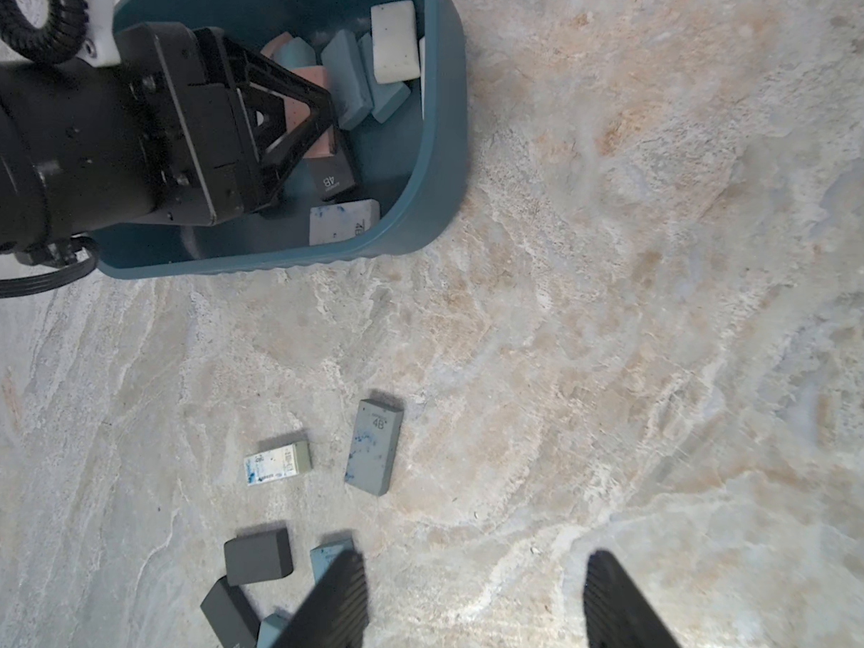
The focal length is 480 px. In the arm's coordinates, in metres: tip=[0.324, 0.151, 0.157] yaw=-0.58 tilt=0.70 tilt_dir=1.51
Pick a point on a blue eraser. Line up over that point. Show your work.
Blue eraser: pixel (340, 57)
Going straight down, the gripper lands at: (598, 460)
Error right in the image ≈ -0.133 m
Error up in the image ≈ 0.203 m
Image right, in the arm's axes = (cos(yaw), sin(yaw)) = (cos(-0.58), sin(-0.58)) = (0.836, -0.548)
Image up, in the arm's axes = (-sin(yaw), cos(yaw)) = (0.548, 0.836)
Move = error right × image right + error up × image up = -0.133 × (0.836, -0.548) + 0.203 × (0.548, 0.836) = (0.000, 0.243) m
Target = tip + move = (0.324, 0.151) + (0.000, 0.243) = (0.324, 0.394) m
Length of the move = √(0.000² + 0.243²) = 0.243 m
Already lined up (within 0.02 m)? 0.243 ≥ 0.02, so no
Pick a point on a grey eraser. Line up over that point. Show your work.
Grey eraser: pixel (378, 421)
Going straight down, the gripper lands at: (598, 460)
Error right in the image ≈ -0.117 m
Error up in the image ≈ 0.013 m
Image right, in the arm's axes = (cos(yaw), sin(yaw)) = (cos(-0.58), sin(-0.58)) = (0.836, -0.548)
Image up, in the arm's axes = (-sin(yaw), cos(yaw)) = (0.548, 0.836)
Move = error right × image right + error up × image up = -0.117 × (0.836, -0.548) + 0.013 × (0.548, 0.836) = (-0.091, 0.075) m
Target = tip + move = (0.324, 0.151) + (-0.091, 0.075) = (0.233, 0.226) m
Length of the move = √((-0.091)² + 0.075²) = 0.118 m
Already lined up (within 0.02 m)? 0.118 ≥ 0.02, so no
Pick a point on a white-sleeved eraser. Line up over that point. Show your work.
White-sleeved eraser: pixel (392, 18)
Going straight down, the gripper lands at: (598, 460)
Error right in the image ≈ -0.103 m
Error up in the image ≈ 0.221 m
Image right, in the arm's axes = (cos(yaw), sin(yaw)) = (cos(-0.58), sin(-0.58)) = (0.836, -0.548)
Image up, in the arm's axes = (-sin(yaw), cos(yaw)) = (0.548, 0.836)
Move = error right × image right + error up × image up = -0.103 × (0.836, -0.548) + 0.221 × (0.548, 0.836) = (0.035, 0.241) m
Target = tip + move = (0.324, 0.151) + (0.035, 0.241) = (0.359, 0.392) m
Length of the move = √(0.035² + 0.241²) = 0.244 m
Already lined up (within 0.02 m)? 0.244 ≥ 0.02, so no
